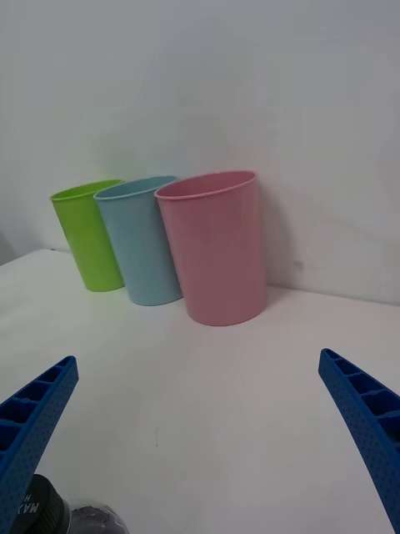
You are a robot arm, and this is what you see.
Prompt: Is the pink bin more than 9 cm in width?
Response: Yep.

Prompt: What's your best estimate of how long the pink bin is (cm)?
Response: It's about 26.2 cm long.

Prompt: How far from the camera would you say the pink bin is (cm)?
Response: 47.7 cm.

